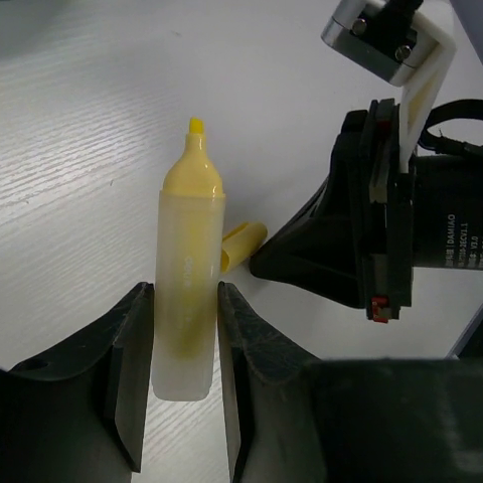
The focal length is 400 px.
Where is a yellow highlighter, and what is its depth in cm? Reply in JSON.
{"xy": [192, 196], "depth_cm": 13.2}
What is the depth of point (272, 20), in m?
0.340
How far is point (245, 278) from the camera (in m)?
0.273
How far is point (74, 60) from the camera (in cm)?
24.7
